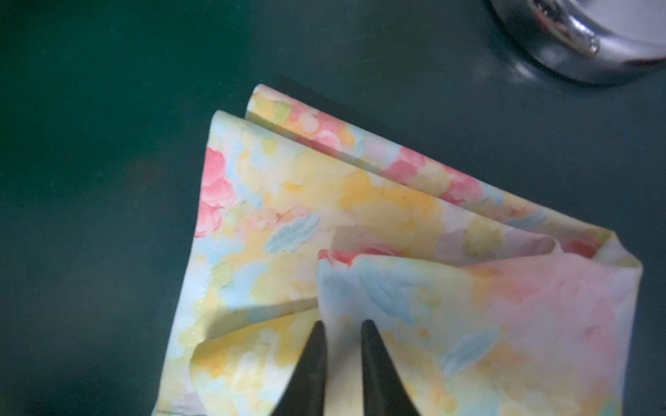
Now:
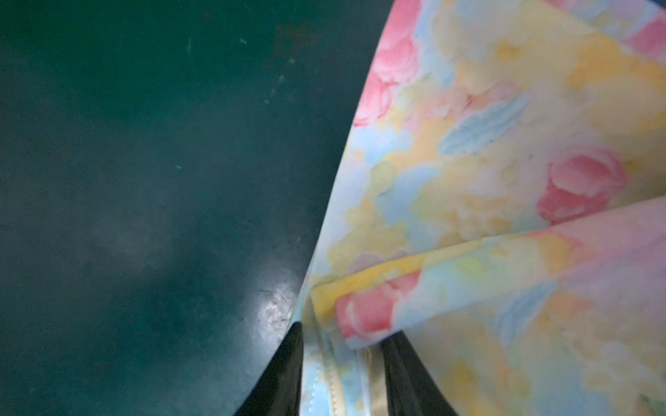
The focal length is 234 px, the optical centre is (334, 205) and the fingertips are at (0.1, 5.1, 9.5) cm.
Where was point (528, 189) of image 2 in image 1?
[340, 274]
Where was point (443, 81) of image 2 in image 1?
[256, 205]
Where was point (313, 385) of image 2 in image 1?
out of view
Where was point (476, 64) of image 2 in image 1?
[275, 194]
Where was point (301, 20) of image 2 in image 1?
[148, 156]
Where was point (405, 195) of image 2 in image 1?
[243, 286]
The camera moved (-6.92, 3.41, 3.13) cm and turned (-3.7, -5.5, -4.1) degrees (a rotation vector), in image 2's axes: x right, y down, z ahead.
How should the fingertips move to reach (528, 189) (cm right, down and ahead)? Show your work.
In image 1: (340, 274)
Lens distortion: small
Corrected for the turn = (340, 274) rotated by (3.7, 5.5, 4.1) degrees = (358, 259)
Disparity in x = 358 - 528 = -170 px
Pixels from centre = 358 - 334 = 24 px
Depth = (focal length · move right - pixels from centre · move ahead) / disparity = (234 · (-6.92) - 24 · 3.13) / (-170) = (-1619.28 - 75.12) / (-170) = -1694.4 / (-170) = 10.0 cm
Right of the camera = (x - centre x) · depth / focal length = (528 - 334) · 10.0 / 234 = 8.3 cm
Down from the camera = (y - centre y) · depth / focal length = (189 - 205) · 10.0 / 234 = -0.7 cm
Offset = (right, down, depth) - fingertips = (8.3, -0.7, 10.0) - (0.1, 5.1, 9.5) = (8.2, -5.8, 0.5) cm
Between the fingers? no
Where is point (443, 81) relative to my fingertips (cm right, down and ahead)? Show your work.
In image 1: (256, 205)
Lens distortion: small
Corrected for the turn = (256, 205) rotated by (3.7, 5.5, 4.1) degrees = (281, 185)
Disparity in x = 281 - 443 = -162 px
Pixels from centre = 281 - 334 = -53 px
Depth = (focal length · move right - pixels from centre · move ahead) / disparity = (234 · (-6.92) - (-53) · 3.13) / (-162) = (-1619.28 - (-165.89)) / (-162) = -1453.39 / (-162) = 9.0 cm
Right of the camera ≈ 4.2 cm
Down from the camera ≈ -4.4 cm
Offset = (right, down, depth) - fingertips = (4.2, -4.4, 9.0) - (0.1, 5.1, 9.5) = (4.1, -9.5, -0.5) cm
Between the fingers? no
